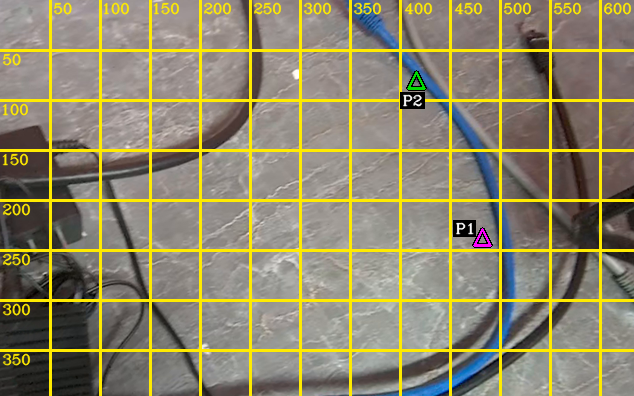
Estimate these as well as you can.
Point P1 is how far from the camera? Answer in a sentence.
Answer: The camera depth at point P1 is 0.334 m.
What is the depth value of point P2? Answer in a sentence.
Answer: From where the picture was taken, point P2 is about 0.380 m away.
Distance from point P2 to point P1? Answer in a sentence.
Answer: From point P1 to point P2 it is 0.115 m.
